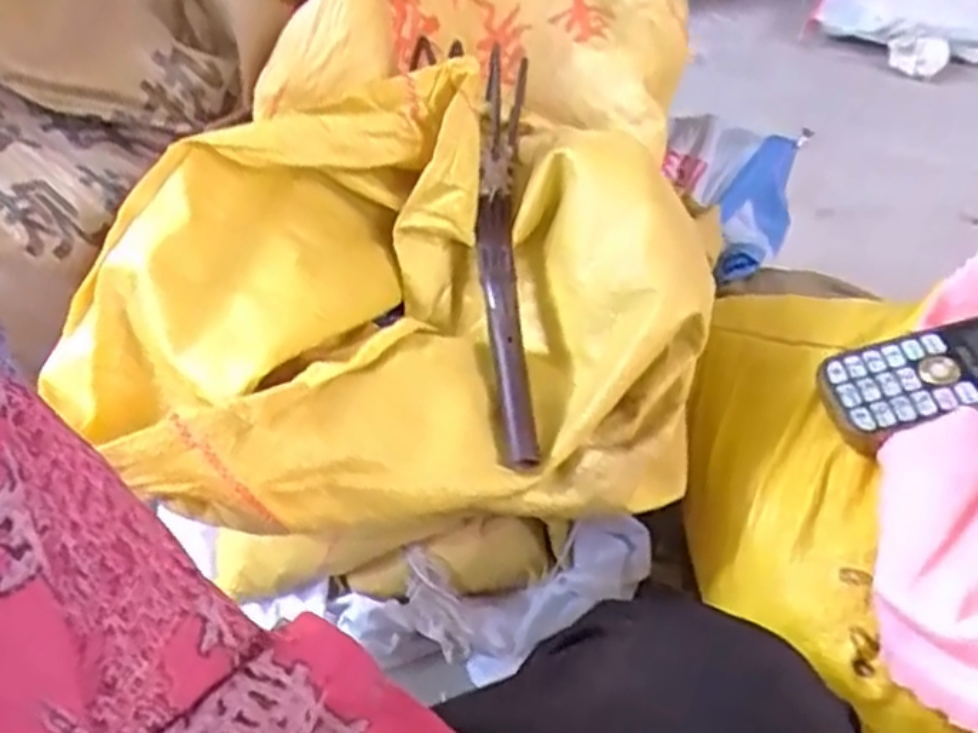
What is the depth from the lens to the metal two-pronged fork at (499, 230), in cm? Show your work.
Edges: (496, 45), (512, 469)
True size across the line of sight ≈ 24.4 cm
Size in pixels = √((512 - 496)² + (469 - 45)²) = 424 px
Focal length ≈ 870 px
Distance from the camera = focal length · true size / size in pixels = 870 · 24.4 / 424 = 50.1 cm
